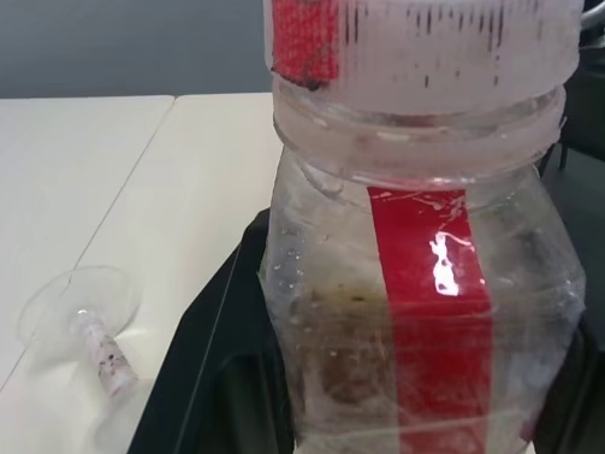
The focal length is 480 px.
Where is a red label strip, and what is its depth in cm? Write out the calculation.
Position in the image: (438, 296)
Endpoints: (392, 325), (490, 313)
Span in the image = sqrt((490 - 392)^2 + (325 - 313)^2) = 99 px
True span ≈ 1.2 cm
Distance = focal length * true span / span in the image = 480 * 1.2 / 99 = 5.8 cm
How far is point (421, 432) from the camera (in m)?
0.063
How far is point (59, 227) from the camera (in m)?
0.409
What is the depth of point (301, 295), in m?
0.060
